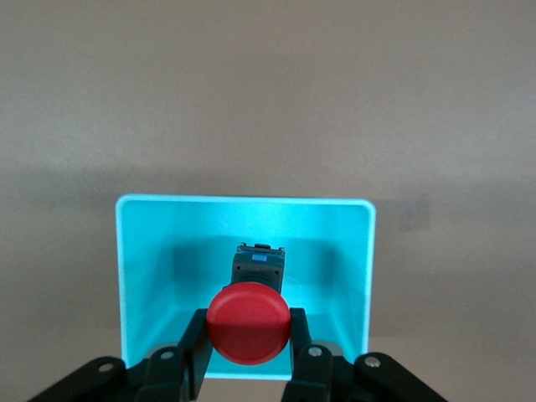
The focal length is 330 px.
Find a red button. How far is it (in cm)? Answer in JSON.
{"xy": [248, 316], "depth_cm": 14.9}
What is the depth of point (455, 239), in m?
0.256
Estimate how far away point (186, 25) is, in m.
0.238
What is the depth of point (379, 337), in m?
0.268
